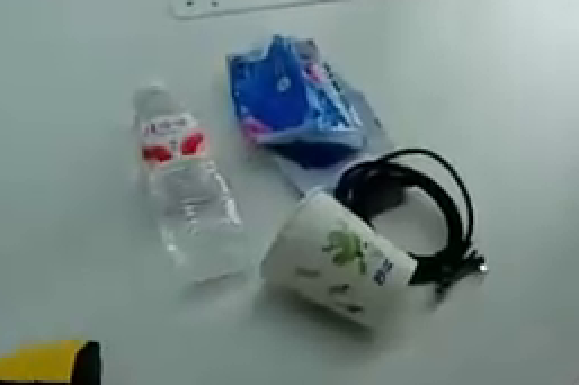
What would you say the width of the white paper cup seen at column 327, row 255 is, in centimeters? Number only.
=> 5.5
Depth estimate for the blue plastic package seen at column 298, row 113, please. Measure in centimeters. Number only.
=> 40.3
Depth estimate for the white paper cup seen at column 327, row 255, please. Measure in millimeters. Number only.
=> 272
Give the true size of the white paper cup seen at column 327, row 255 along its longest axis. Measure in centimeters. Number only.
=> 8.2
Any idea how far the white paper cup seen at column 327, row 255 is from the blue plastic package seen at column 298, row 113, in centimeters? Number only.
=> 16.1
